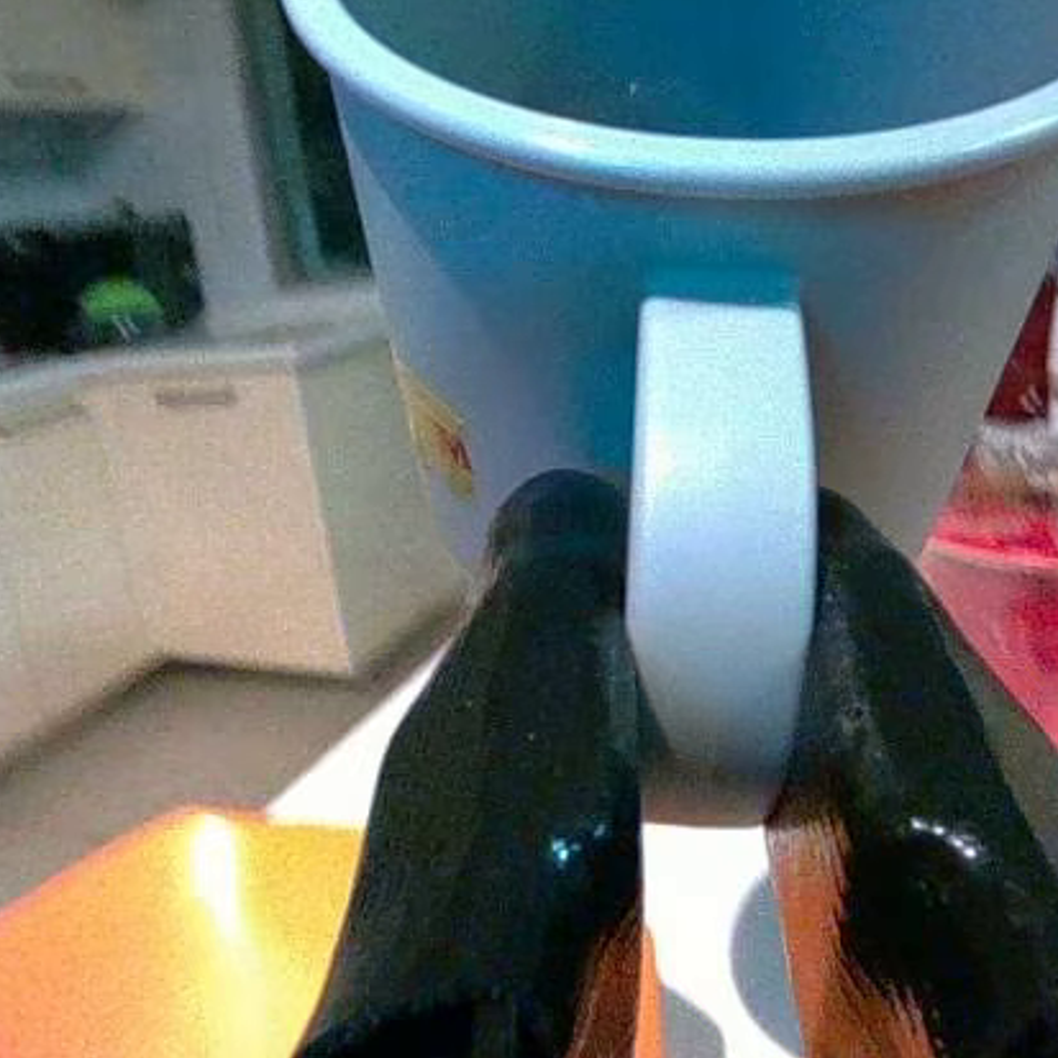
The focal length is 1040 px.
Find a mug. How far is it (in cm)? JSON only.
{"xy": [636, 188], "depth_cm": 7.4}
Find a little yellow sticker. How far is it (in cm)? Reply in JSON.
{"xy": [436, 426], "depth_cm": 11.8}
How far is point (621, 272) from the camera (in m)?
0.082
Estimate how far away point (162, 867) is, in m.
0.284
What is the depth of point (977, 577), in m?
0.377
